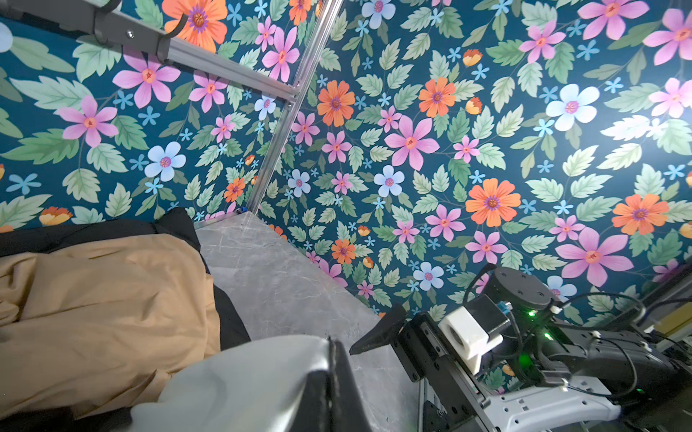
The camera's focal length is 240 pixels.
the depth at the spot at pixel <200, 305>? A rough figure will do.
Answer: 0.37 meters
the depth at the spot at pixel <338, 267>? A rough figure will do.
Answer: 0.85 meters
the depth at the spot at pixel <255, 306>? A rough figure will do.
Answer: 0.57 meters
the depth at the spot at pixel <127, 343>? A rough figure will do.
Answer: 0.29 meters
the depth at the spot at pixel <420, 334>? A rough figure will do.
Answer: 0.29 meters
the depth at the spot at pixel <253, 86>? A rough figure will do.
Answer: 0.55 meters
